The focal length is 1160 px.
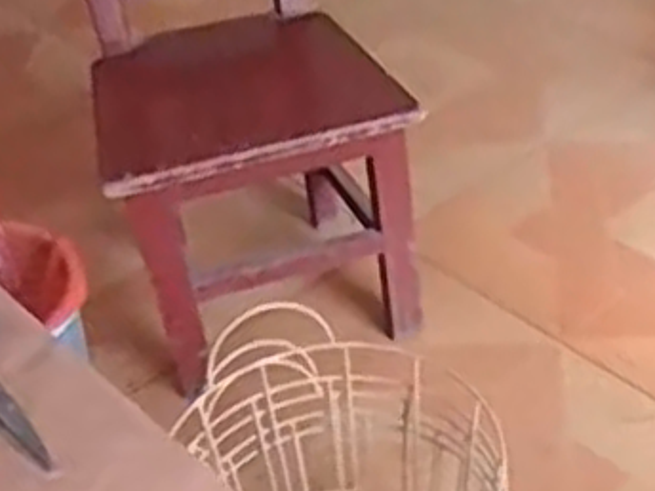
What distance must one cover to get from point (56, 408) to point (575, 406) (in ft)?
2.263

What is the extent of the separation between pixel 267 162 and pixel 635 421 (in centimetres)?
46.9

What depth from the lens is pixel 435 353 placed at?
4.241 ft

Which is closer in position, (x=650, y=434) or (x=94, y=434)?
(x=94, y=434)

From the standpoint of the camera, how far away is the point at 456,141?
154.6 cm

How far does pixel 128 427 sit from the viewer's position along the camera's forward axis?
25.67 inches

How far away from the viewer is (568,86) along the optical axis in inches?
66.98

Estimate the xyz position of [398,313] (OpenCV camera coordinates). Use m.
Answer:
(0.078, 0.074, 1.270)

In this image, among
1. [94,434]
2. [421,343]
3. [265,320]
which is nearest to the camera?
[94,434]

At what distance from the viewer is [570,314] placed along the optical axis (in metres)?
1.359

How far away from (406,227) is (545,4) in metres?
1.036

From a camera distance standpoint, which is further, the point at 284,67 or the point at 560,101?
the point at 560,101

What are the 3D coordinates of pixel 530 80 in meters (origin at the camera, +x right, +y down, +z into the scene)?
(0.300, -0.244, 1.709)

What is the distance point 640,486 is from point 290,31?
639 mm

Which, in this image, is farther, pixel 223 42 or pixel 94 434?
pixel 223 42

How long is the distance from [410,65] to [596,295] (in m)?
0.484

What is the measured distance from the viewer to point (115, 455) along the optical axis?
2.113ft

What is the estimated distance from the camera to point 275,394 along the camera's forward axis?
0.975m

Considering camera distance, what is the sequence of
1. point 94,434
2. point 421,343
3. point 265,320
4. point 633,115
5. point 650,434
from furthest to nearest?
point 633,115 > point 421,343 > point 650,434 > point 265,320 > point 94,434

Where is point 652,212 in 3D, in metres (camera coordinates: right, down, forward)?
(0.421, -0.045, 1.474)

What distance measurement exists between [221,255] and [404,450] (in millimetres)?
557

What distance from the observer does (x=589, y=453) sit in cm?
117.3

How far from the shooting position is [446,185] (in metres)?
1.475
